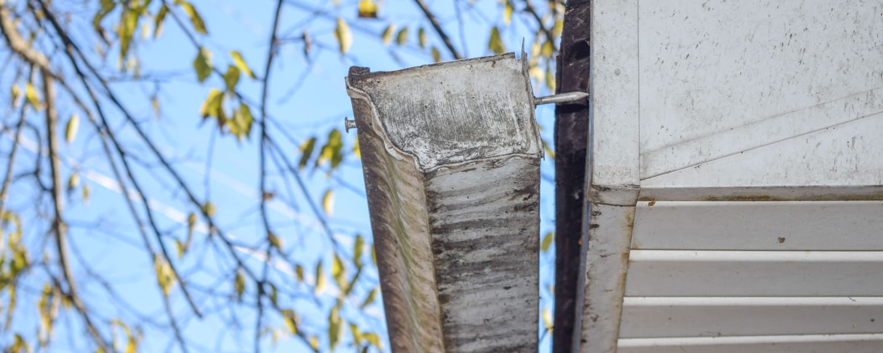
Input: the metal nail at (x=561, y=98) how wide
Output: 0.7 cm
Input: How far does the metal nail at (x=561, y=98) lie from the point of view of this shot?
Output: 72.7 cm
